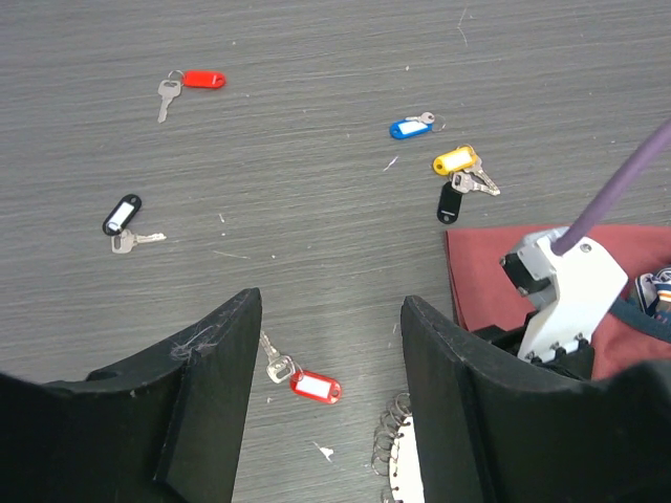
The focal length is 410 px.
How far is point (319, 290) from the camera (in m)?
0.403
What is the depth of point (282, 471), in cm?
36.2
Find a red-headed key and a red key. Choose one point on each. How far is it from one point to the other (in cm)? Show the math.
Red-headed key: pixel (308, 385), depth ≈ 37.8 cm
Red key: pixel (208, 79), depth ≈ 45.2 cm
Offset across the image ≈ 33.5 cm
Depth offset = 45.2 - 37.8 = 7.4 cm
Total distance = sqrt(offset across the image^2 + depth offset^2) = sqrt(33.5^2 + 7.4^2) = 34.3 cm
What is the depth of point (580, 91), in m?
0.473
